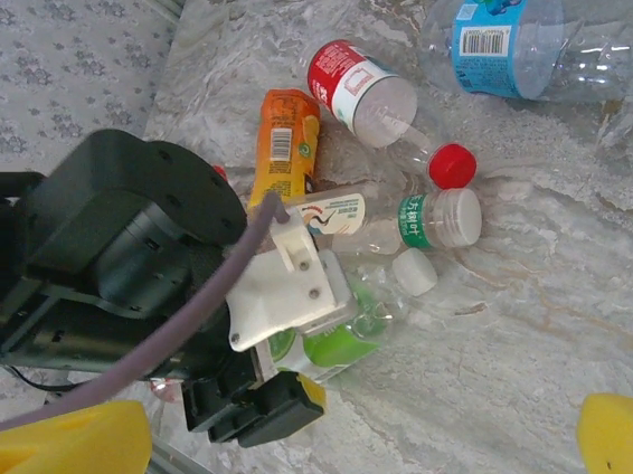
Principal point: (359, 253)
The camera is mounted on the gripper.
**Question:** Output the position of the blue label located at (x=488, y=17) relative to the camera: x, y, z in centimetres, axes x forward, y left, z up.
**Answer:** (28.5, -8.5, 15.5)

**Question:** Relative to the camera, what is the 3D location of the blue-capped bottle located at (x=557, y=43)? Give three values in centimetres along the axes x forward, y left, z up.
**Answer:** (26.9, -12.3, 13.1)

